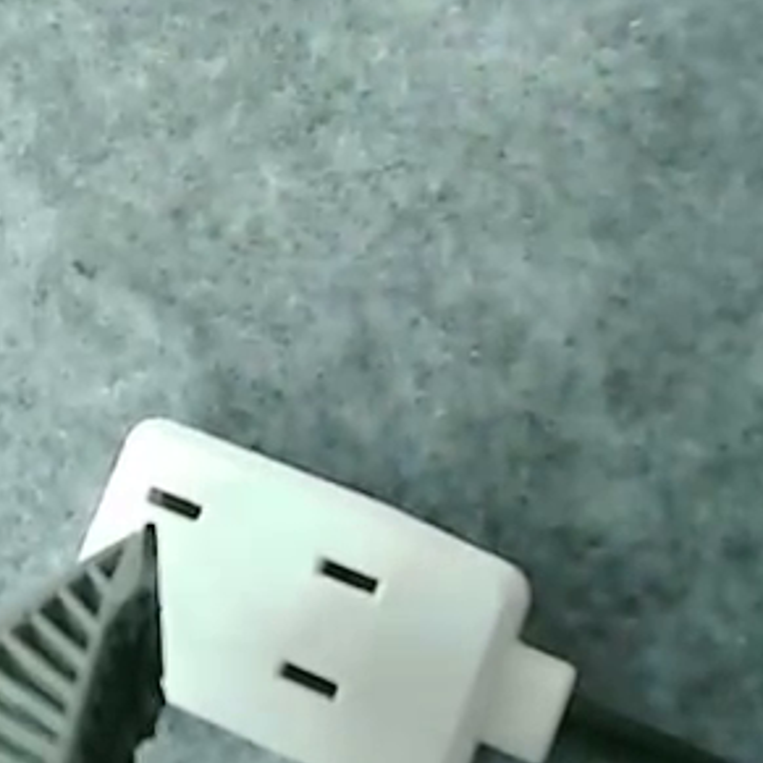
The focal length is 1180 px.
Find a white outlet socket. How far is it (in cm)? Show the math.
Location: (321, 620)
Endpoints: (90, 532), (557, 719)
Span in pixels = √((557 - 90)² + (719 - 532)²) = 503 px
True span ≈ 5.7 cm
Depth = focal length × true span / span in pixels = 1180 × 5.7 / 503 = 13.4 cm
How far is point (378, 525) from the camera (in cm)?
13.1
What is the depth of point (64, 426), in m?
0.164
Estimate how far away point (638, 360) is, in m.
0.146
